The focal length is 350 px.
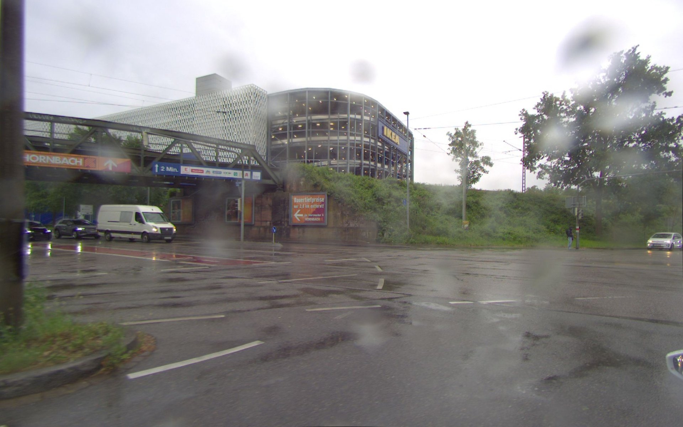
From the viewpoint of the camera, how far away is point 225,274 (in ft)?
32.6

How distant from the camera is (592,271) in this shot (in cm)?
1123

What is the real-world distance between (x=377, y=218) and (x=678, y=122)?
34929 millimetres

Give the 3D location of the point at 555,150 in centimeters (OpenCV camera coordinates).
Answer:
(2417, -719, 4014)

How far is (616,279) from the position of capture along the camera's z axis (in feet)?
31.8

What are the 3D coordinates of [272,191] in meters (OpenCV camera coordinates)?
(-6.82, -2.21, 33.47)

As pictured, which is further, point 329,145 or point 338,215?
point 329,145

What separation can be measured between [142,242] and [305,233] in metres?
12.8

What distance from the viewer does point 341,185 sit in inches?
1236

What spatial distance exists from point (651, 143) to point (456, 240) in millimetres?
27932

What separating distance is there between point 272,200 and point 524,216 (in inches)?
1145

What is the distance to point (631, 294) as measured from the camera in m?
7.53

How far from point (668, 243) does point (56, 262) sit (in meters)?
40.7

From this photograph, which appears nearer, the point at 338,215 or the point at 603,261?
the point at 603,261

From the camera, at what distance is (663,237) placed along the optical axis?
29.2 m

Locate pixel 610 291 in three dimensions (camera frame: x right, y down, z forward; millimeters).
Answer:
(5965, 1631, 7843)

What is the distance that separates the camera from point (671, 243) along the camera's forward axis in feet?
97.1

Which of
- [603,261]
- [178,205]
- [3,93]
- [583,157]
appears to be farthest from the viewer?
[583,157]

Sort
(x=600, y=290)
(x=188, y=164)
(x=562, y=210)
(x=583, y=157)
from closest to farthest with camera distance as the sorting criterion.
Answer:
(x=600, y=290)
(x=188, y=164)
(x=583, y=157)
(x=562, y=210)

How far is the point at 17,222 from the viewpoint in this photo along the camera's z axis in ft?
11.7

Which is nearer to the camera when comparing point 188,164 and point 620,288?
point 620,288

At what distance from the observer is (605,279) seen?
32.1ft

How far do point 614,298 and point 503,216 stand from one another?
3252 centimetres
